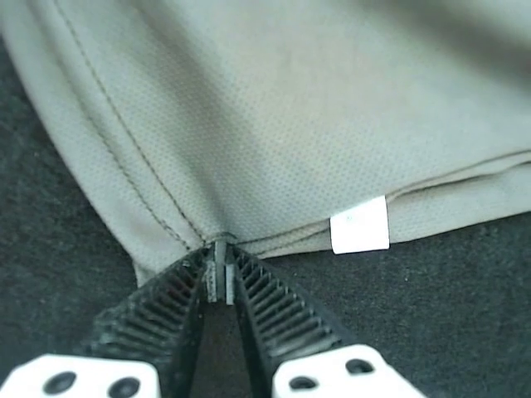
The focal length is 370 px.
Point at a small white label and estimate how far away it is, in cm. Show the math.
Pixel: (359, 225)
Edges: (330, 228), (388, 222)
Span in pixels = sqrt((388 - 330)^2 + (228 - 222)^2) = 58 px
Actual span: about 2.5 cm
Depth = focal length * actual span / span in pixels = 370 * 2.5 / 58 = 15.9 cm
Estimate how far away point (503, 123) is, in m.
0.162
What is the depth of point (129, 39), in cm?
13.7
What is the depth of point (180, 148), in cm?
14.5
